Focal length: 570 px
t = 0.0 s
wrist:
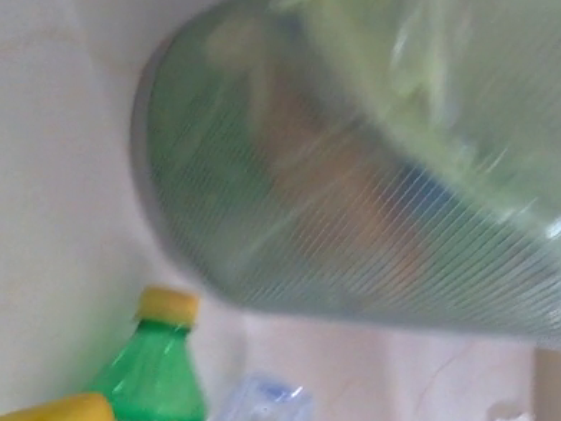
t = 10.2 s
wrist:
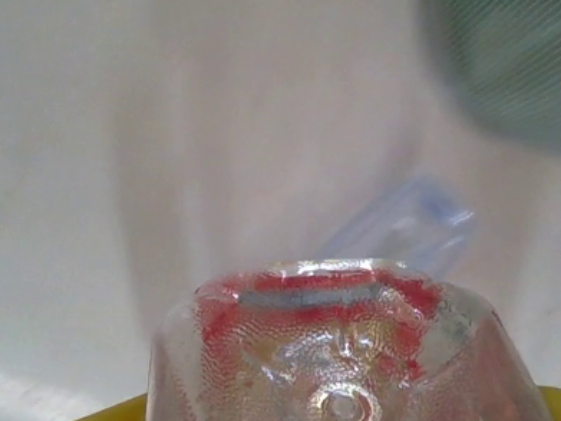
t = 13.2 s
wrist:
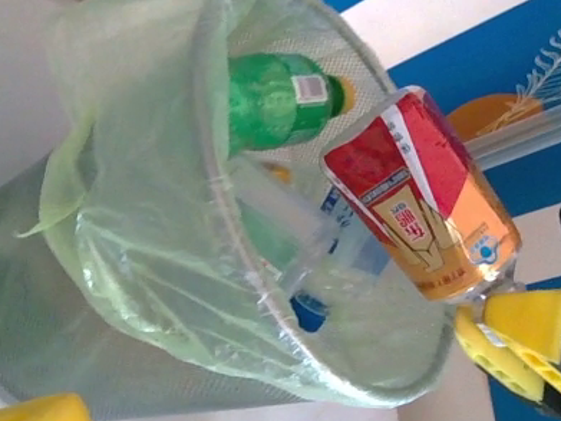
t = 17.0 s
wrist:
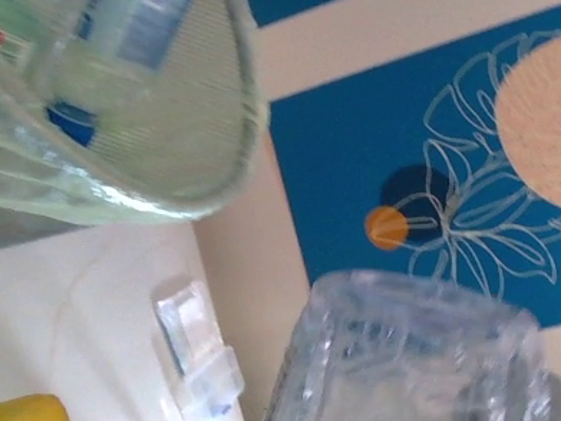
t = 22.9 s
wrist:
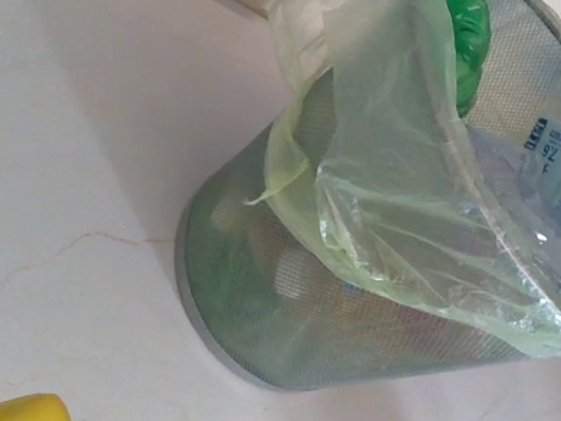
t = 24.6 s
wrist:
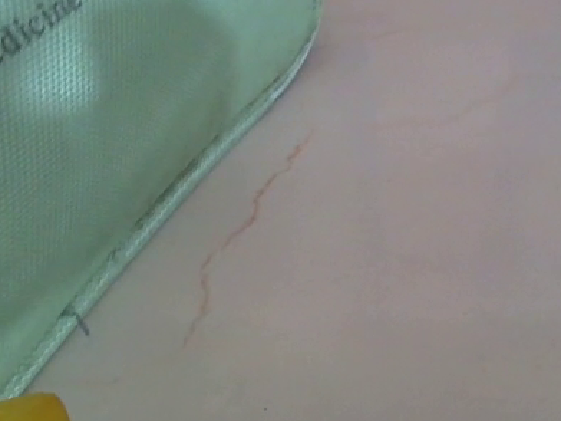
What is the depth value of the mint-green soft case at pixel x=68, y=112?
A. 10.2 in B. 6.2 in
B

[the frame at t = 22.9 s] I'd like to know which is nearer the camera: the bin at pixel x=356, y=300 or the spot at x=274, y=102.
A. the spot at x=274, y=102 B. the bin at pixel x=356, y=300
B

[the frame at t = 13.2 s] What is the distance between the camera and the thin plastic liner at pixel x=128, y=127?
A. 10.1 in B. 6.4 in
A

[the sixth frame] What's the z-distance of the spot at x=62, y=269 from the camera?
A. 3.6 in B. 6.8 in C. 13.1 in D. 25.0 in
B

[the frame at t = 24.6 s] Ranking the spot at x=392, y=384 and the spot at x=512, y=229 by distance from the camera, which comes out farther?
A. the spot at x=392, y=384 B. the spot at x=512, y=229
B

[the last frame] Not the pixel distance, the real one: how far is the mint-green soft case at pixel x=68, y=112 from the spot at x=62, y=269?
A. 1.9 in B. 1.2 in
A

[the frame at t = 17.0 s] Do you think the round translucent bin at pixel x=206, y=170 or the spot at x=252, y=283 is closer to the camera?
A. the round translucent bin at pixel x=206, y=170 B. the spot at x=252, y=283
A

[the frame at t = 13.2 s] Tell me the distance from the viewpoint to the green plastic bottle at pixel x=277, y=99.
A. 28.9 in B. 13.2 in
B

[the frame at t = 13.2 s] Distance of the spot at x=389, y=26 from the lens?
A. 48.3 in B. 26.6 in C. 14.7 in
B

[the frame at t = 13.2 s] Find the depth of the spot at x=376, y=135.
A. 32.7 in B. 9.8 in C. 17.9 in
B

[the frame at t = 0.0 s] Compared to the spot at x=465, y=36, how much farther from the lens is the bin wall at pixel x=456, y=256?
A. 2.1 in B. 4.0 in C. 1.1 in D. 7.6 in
A

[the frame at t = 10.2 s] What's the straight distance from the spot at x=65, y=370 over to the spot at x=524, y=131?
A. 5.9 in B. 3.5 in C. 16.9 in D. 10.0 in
D

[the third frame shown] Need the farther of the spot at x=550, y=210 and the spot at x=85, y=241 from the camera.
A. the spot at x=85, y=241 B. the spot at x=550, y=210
B

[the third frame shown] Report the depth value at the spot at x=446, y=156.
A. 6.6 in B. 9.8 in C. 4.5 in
B

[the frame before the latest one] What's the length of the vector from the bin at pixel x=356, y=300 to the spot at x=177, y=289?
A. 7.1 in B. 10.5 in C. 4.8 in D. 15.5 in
A

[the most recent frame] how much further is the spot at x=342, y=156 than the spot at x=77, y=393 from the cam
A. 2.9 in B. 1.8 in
B

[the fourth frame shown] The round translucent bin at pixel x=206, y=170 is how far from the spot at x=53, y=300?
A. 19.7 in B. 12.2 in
B

